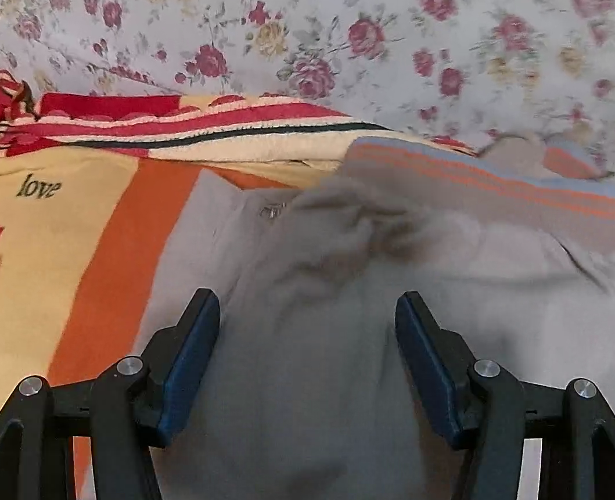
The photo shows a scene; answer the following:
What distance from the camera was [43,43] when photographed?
0.210 metres

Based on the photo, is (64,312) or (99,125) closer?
(64,312)

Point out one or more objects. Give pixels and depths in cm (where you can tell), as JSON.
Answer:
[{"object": "ribbed band", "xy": [513, 194]}, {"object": "grey garment", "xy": [513, 298], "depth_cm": 14.0}]

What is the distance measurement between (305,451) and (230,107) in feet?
0.718

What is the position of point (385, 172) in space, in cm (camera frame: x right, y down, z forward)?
(4.1, -4.0, 18.2)

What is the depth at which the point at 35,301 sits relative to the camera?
0.508 feet

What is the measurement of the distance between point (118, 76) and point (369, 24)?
197 millimetres

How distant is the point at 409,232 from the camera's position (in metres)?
0.157

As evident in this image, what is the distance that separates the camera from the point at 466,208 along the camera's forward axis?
169mm

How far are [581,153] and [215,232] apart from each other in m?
0.284

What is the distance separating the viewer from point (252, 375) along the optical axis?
11.5 centimetres

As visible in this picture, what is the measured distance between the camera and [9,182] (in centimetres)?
21.1

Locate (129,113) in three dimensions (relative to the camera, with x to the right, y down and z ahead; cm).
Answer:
(-13.7, -10.1, 23.6)

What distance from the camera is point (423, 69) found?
21.7 centimetres

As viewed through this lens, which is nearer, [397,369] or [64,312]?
[397,369]

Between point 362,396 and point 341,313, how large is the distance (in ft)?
0.106

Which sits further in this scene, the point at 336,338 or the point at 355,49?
the point at 355,49

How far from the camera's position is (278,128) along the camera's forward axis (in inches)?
9.26
